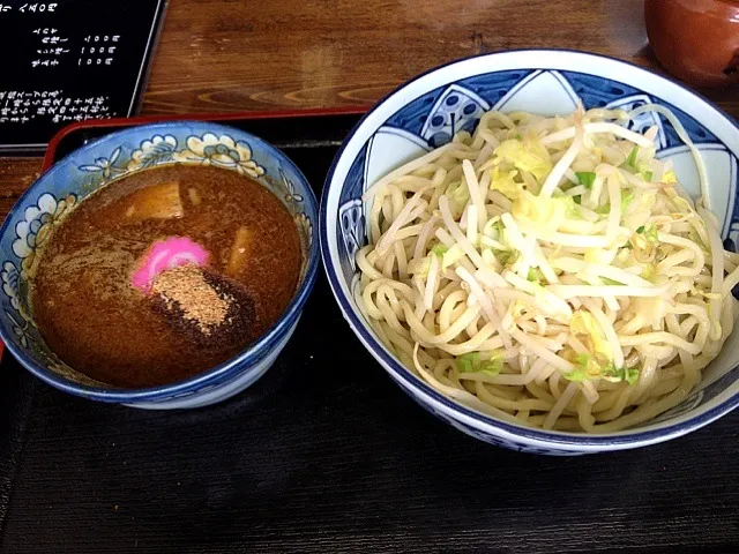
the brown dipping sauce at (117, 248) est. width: 4.8 inches
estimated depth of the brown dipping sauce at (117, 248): 18.2 inches
